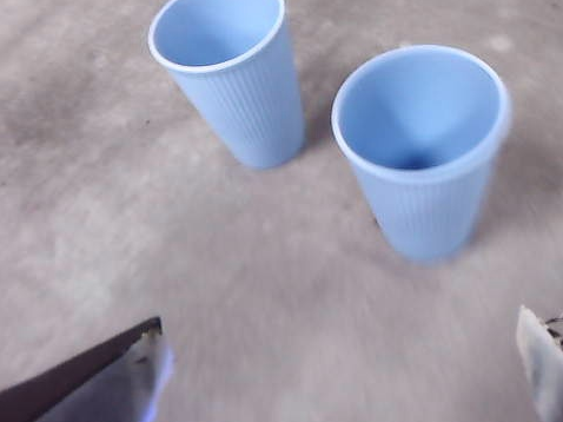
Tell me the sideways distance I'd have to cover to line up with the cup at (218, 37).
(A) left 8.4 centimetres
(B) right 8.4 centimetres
A
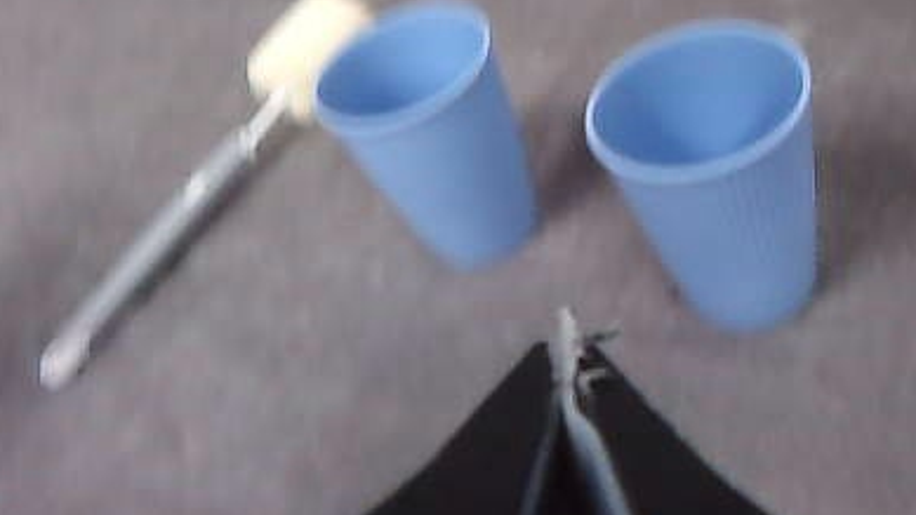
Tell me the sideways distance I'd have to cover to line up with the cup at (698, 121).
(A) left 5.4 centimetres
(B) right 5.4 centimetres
B
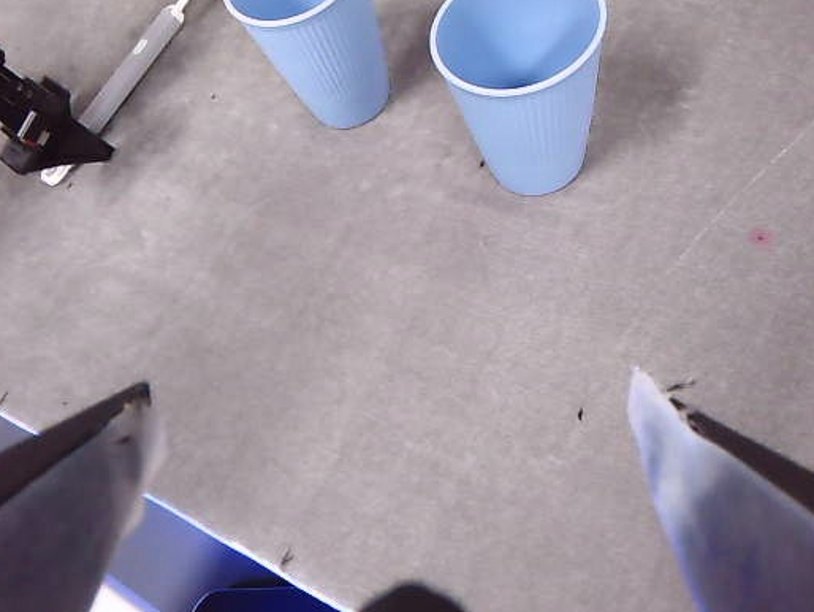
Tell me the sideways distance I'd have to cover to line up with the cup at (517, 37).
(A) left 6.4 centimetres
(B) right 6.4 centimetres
B
